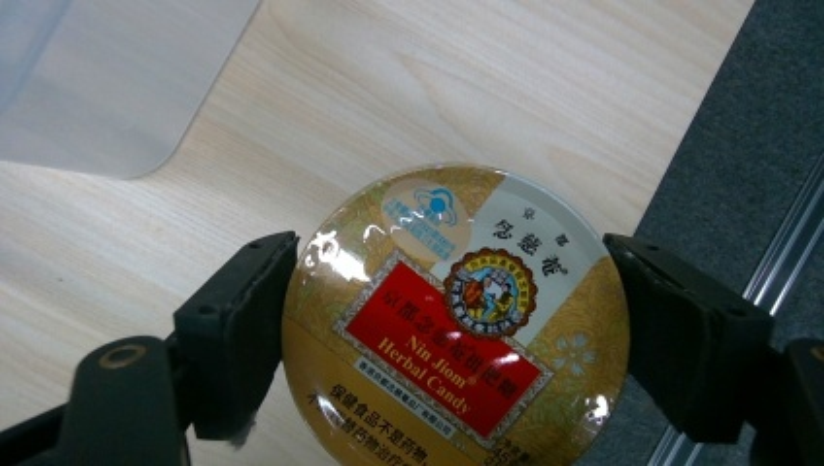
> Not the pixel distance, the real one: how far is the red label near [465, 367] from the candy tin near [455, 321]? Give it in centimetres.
0.8 cm
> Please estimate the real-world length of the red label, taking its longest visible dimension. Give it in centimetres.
3.0 cm
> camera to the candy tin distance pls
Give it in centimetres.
7.1 cm
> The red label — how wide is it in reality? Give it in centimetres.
1.2 cm
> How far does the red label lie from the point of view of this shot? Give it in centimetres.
7.2 cm
